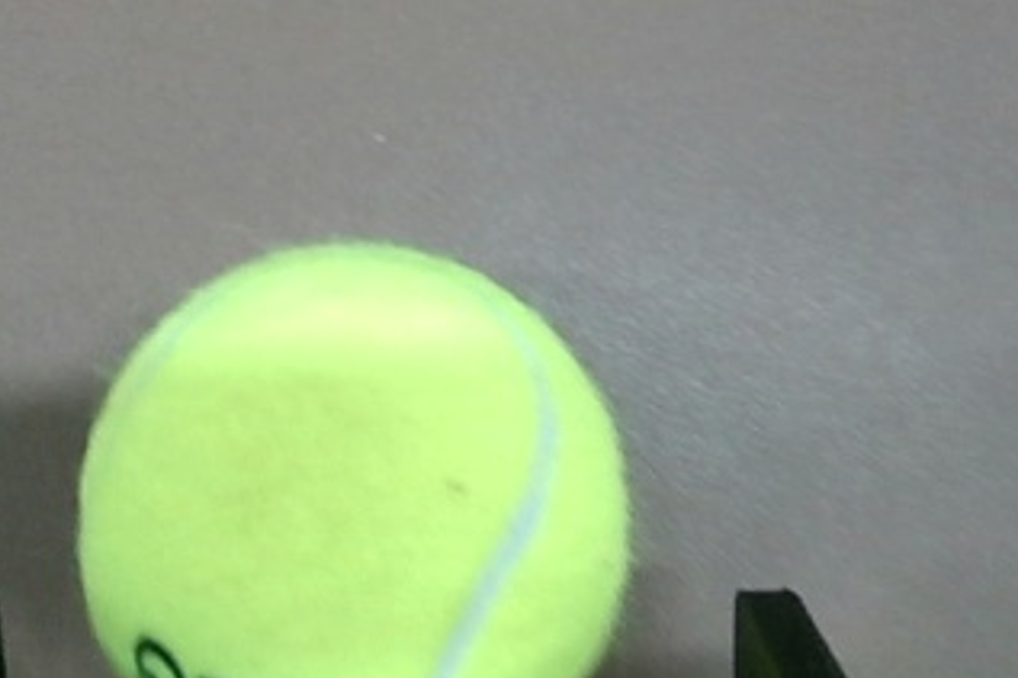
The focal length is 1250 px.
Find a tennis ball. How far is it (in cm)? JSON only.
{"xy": [351, 544], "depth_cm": 13.0}
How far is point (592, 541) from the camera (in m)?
0.142
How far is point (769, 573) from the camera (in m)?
0.187
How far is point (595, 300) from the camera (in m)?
0.194
